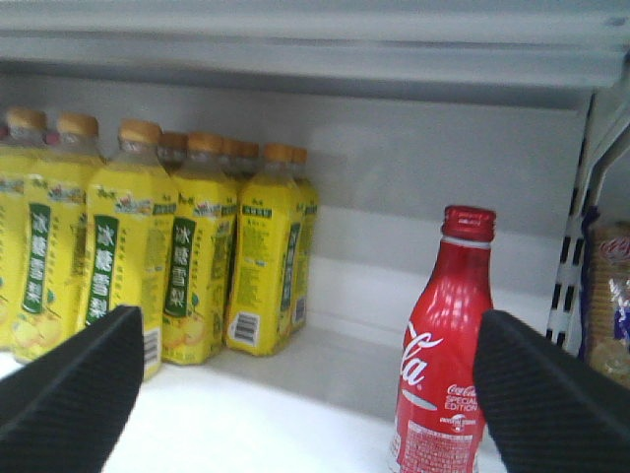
What forward advance puts the fingertips level with the yellow label near x=207, y=207? Give it in inches. Use a full sentence.
The forward distance from the fingertips along the approach axis to the yellow label near x=207, y=207 is 12.2 in.
Figure out whether the yellow label near x=207, y=207 lies left or right of the hand. Use a full sentence.
Relative to the gripper, the yellow label near x=207, y=207 is on the left.
